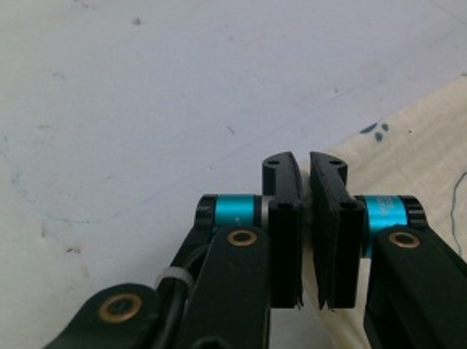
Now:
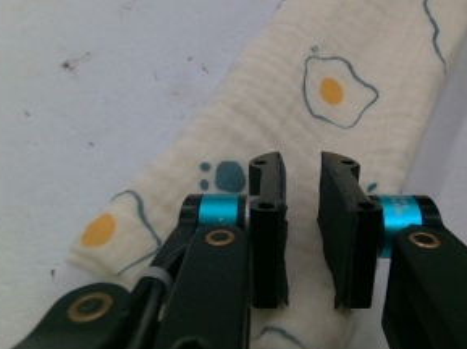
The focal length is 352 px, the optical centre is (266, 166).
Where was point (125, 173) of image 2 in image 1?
hidden
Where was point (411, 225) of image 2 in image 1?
on the gripper
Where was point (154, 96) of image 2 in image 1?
hidden
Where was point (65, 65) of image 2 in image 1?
hidden
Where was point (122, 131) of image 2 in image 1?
hidden
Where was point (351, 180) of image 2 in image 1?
on the gripper
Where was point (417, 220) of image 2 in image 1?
on the gripper
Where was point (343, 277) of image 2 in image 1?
on the gripper
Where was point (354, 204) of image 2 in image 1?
on the gripper
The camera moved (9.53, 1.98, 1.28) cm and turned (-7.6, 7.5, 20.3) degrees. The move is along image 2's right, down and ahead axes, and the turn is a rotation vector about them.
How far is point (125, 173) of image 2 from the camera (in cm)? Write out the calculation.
In image 1: hidden, so can't triangulate
Depth: about 12.8 cm
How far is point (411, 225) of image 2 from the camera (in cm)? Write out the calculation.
In image 1: it moves with the camera, so can't triangulate
Depth: about 7.3 cm
